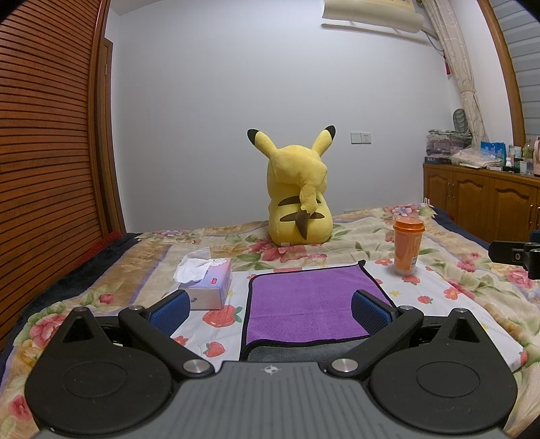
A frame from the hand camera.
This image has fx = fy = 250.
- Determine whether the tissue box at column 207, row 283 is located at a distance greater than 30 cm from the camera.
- yes
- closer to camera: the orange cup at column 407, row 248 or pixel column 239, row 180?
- the orange cup at column 407, row 248
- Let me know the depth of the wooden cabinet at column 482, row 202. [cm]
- about 115.3 cm
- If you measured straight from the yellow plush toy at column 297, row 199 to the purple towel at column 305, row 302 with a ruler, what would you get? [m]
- about 0.440 m
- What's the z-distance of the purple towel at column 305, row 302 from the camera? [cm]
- about 49.2 cm
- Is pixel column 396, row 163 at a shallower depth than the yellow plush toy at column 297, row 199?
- no
